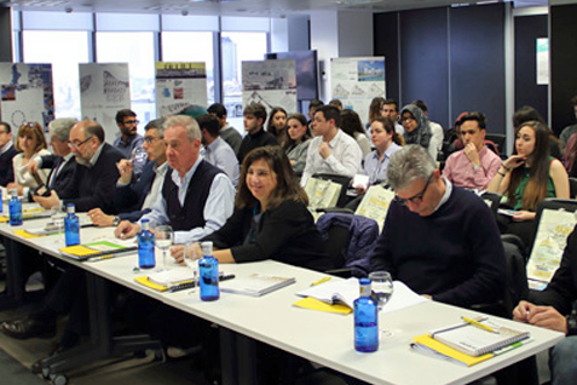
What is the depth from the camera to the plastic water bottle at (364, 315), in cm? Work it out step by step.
Edge pixels: (365, 278), (366, 353)
Physical size across the view ≈ 24.9 cm
Size in the image = √((366 − 365)² + (353 − 278)²) = 75 px
Focal length ≈ 750 px
Distance from the camera = focal length × physical size / size in the image = 750 × 24.9 / 75 = 249.0 cm
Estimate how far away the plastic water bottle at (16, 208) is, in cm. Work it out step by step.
Edge pixels: (14, 190), (16, 226)
Physical size across the view ≈ 24.3 cm
Size in the image = √((16 − 14)² + (226 − 190)²) = 36 px
Distance from the camera = focal length × physical size / size in the image = 750 × 24.3 / 36 = 506.2 cm
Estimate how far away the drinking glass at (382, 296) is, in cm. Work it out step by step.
Edge pixels: (373, 271), (378, 316)
Physical size across the view ≈ 17.4 cm
Size in the image = √((378 − 373)² + (316 − 271)²) = 45 px
Distance from the camera = focal length × physical size / size in the image = 750 × 17.4 / 45 = 290.0 cm
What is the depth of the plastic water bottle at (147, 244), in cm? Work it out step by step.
Edge pixels: (144, 218), (147, 269)
Physical size across the view ≈ 25.4 cm
Size in the image = √((147 − 144)² + (269 − 218)²) = 51 px
Distance from the camera = focal length × physical size / size in the image = 750 × 25.4 / 51 = 373.5 cm
